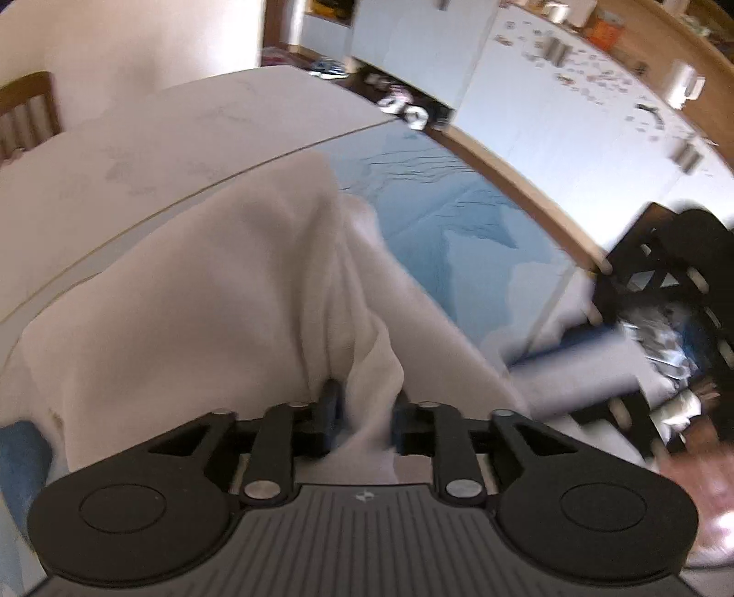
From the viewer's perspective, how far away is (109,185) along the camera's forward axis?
275mm

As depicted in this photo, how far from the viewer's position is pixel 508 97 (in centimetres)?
146.9

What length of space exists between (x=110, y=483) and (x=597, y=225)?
2.029 meters

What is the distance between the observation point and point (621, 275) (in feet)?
0.469

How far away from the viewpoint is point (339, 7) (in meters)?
1.717

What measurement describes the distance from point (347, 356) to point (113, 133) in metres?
0.453

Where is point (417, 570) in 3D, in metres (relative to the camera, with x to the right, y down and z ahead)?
(0.008, 0.041, 0.040)

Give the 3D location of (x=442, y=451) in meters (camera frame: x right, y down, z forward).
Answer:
(0.018, 0.035, 0.073)

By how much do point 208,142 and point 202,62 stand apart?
2.965 ft

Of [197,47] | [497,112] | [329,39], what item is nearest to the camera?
[197,47]

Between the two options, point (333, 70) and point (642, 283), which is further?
point (333, 70)

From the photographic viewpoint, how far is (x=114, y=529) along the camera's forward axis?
0.037 m

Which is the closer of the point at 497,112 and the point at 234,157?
the point at 234,157

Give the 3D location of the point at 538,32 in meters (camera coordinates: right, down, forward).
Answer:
(0.865, -1.356, 1.158)

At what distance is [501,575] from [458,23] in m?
2.092

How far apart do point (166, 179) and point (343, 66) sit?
220.9 centimetres

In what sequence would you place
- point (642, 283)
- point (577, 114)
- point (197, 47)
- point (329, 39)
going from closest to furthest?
point (642, 283) → point (197, 47) → point (577, 114) → point (329, 39)

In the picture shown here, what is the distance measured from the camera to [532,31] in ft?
3.840

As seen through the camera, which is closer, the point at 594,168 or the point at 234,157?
the point at 234,157

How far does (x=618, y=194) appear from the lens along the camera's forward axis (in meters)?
1.370

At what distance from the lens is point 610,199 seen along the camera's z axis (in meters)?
1.413

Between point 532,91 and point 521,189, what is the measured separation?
574mm

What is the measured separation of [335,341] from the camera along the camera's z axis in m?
0.152
